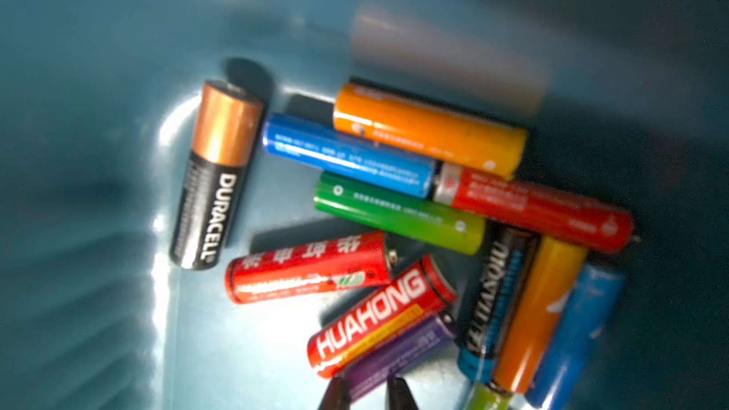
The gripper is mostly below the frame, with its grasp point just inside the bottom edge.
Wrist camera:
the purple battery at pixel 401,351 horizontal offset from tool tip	1.1 centimetres right
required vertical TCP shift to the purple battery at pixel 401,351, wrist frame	2.1 centimetres up
